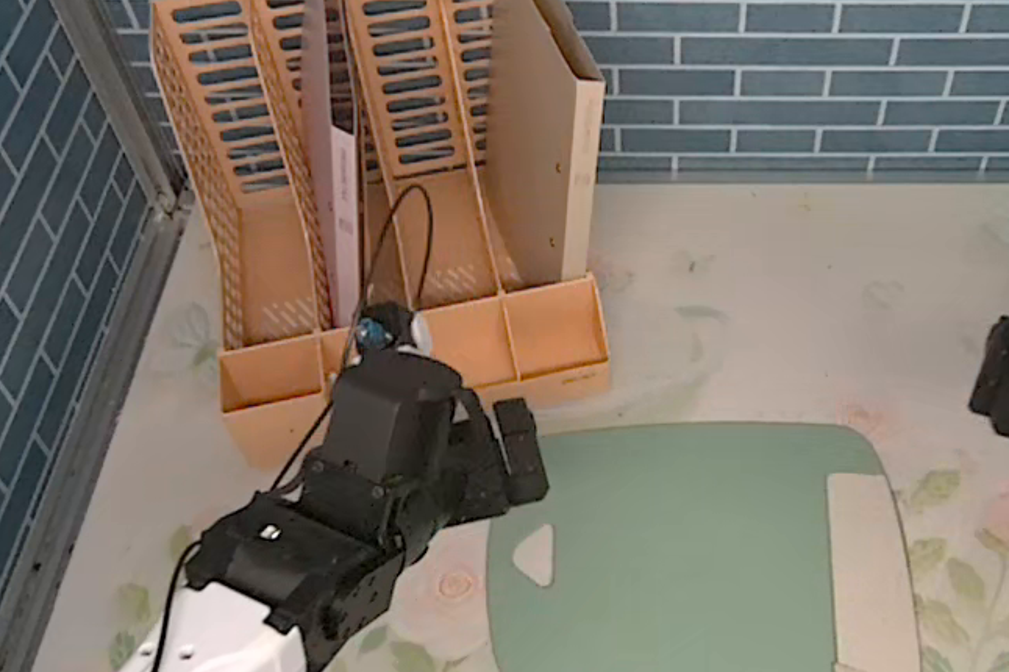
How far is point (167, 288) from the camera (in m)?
1.142
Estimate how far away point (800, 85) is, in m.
1.176
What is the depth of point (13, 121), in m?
0.996
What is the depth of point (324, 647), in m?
0.561
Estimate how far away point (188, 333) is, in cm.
110.1
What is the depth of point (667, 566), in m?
0.946
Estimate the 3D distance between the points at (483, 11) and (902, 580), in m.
0.646
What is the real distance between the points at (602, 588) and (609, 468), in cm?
12.1
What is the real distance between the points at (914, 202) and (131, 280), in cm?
83.1
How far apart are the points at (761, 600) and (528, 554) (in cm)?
19.7
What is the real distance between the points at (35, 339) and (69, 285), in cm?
7.1
